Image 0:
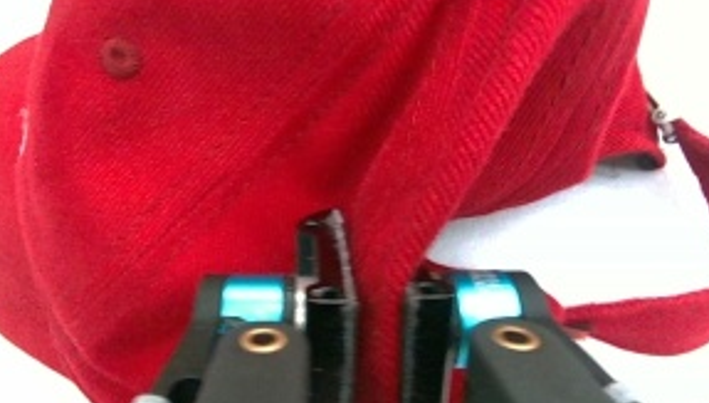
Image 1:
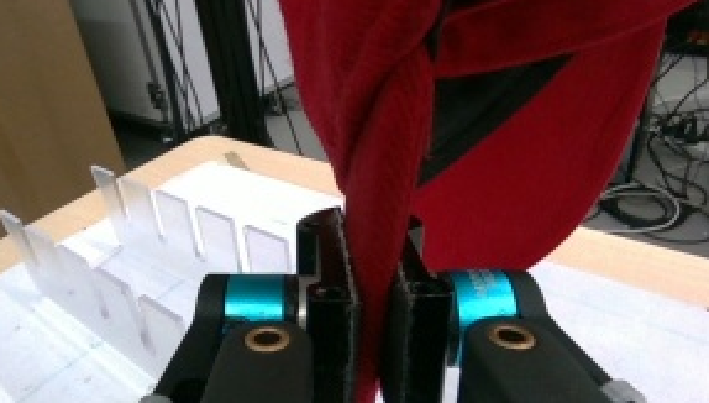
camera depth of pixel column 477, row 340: 7.2 cm.
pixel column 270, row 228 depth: 39.9 cm.
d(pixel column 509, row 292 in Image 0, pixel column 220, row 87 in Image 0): 5.9 cm.
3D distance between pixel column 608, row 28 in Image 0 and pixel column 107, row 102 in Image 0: 9.4 cm.
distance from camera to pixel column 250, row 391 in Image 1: 5.8 cm.
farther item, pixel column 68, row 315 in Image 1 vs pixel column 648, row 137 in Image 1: Pixel column 648, row 137 in Image 1.
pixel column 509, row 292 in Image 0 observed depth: 8.7 cm.
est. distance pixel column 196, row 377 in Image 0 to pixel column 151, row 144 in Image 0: 4.8 cm.
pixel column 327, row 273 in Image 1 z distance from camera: 8.9 cm.
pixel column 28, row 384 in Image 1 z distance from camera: 26.9 cm.
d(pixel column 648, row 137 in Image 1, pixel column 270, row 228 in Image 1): 165.7 cm.
